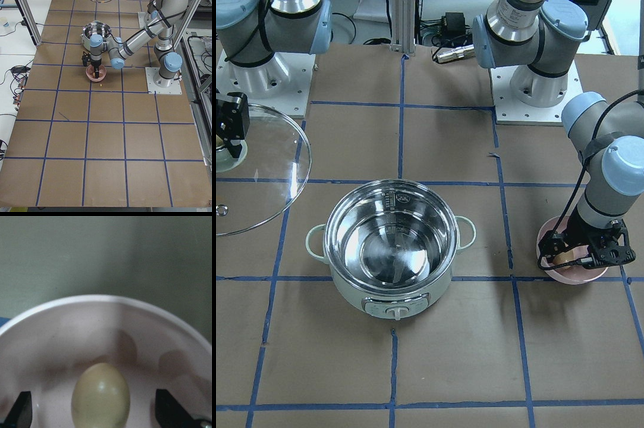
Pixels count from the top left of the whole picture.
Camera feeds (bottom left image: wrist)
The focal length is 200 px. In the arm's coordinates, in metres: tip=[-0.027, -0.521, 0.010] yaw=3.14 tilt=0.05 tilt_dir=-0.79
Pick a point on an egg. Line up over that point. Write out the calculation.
Egg: at (100, 396)
Spot straight below the gripper: (92, 396)
Offset right in the picture ≈ 0.005 m
Offset up in the picture ≈ 0.009 m
Picture right, in the arm's axes = (cos(yaw), sin(yaw)) = (cos(3.14), sin(3.14)) = (-1.000, 0.002)
Picture up, in the arm's axes = (-sin(yaw), cos(yaw)) = (-0.002, -1.000)
Move = offset right × picture right + offset up × picture up = 0.005 × (-1.000, 0.002) + 0.009 × (-0.002, -1.000) = (-0.005, -0.009) m
Target = tip + move = (-0.027, -0.521) + (-0.005, -0.009) = (-0.032, -0.530) m
Length of the move = √((-0.005)² + (-0.009)²) = 0.010 m
Lined up before moving (within 0.02 m)? 0.010 < 0.02, so yes
